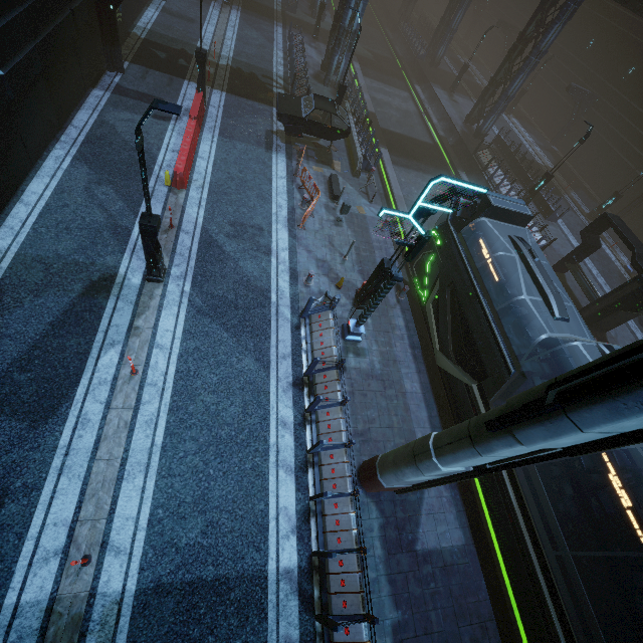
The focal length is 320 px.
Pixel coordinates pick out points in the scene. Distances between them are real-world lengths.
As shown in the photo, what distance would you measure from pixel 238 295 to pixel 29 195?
25.8 feet

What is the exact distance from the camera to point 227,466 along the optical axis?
8523mm

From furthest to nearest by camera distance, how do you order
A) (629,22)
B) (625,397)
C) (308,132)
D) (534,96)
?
(534,96)
(629,22)
(308,132)
(625,397)

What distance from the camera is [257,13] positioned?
91.3 feet

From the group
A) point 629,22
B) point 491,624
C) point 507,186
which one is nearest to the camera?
point 491,624

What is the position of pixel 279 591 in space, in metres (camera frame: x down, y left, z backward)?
(6.28, 0.97, -7.48)

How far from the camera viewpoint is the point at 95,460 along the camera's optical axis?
7695 millimetres

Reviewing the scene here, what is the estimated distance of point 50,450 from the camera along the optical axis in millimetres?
7547

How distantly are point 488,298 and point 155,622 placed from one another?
38.3 feet

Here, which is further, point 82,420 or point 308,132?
point 308,132

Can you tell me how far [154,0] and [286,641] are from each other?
1388 inches

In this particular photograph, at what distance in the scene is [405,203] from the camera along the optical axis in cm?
1928

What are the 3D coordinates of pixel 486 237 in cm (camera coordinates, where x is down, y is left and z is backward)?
(-319, -629, -1224)

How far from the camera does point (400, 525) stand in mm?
9086

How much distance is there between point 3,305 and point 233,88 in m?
17.6

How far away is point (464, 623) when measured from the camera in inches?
327

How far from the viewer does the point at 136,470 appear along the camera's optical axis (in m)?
7.86

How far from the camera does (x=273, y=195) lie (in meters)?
15.2

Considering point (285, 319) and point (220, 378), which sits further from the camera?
point (285, 319)

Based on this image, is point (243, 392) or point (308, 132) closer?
point (243, 392)

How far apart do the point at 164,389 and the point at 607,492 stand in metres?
11.3

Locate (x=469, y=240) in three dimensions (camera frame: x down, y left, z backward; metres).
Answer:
(-3.03, -5.55, -12.03)

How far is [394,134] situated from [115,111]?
19.7 metres
